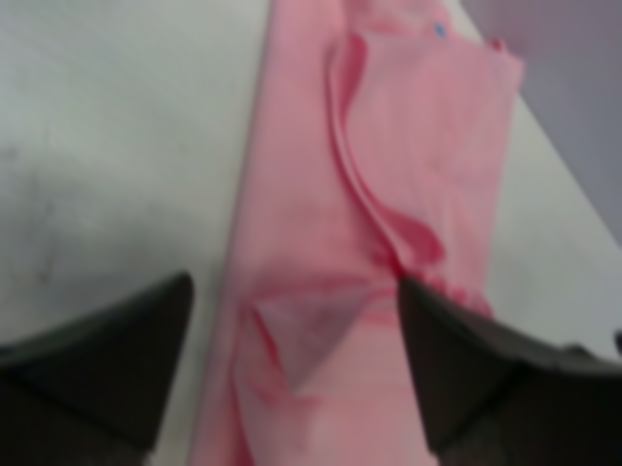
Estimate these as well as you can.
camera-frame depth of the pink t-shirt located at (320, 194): 21.2 cm
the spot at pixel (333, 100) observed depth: 20.9 cm
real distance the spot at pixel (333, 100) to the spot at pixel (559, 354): 17.0 cm
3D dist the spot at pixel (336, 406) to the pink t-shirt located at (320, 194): 12.5 cm
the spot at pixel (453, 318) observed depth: 9.7 cm
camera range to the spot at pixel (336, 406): 22.6 cm
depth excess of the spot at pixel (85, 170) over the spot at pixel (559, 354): 7.0 cm
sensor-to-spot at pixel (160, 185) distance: 16.1 cm
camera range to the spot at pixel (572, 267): 45.3 cm
